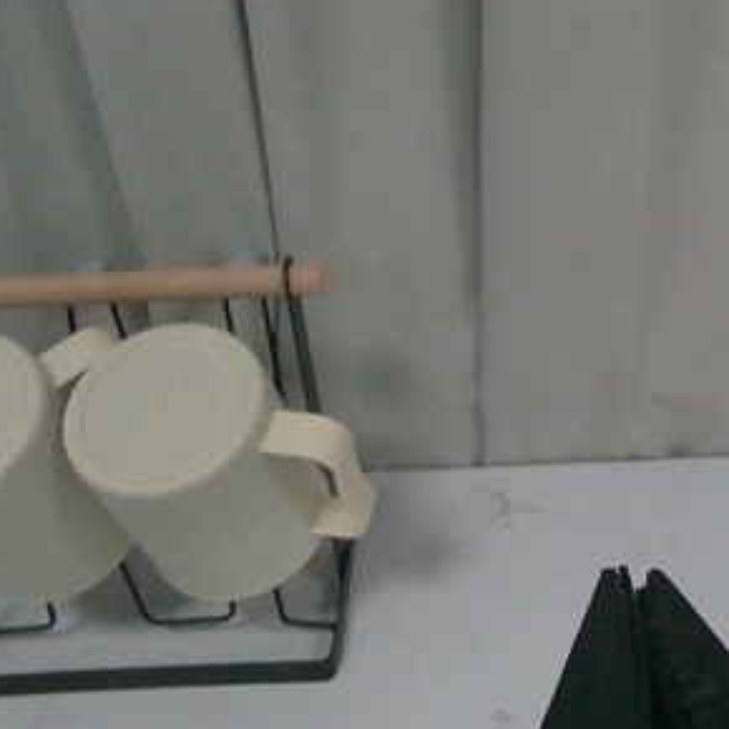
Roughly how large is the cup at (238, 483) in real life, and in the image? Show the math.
Physical size ≈ 11.8 cm
Edge pixels: (123, 343), (304, 562)
Size in the image = √((304 - 123)² + (562 - 343)²) = 284 px
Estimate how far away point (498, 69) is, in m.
0.422
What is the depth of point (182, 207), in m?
0.457
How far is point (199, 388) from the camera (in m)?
0.369
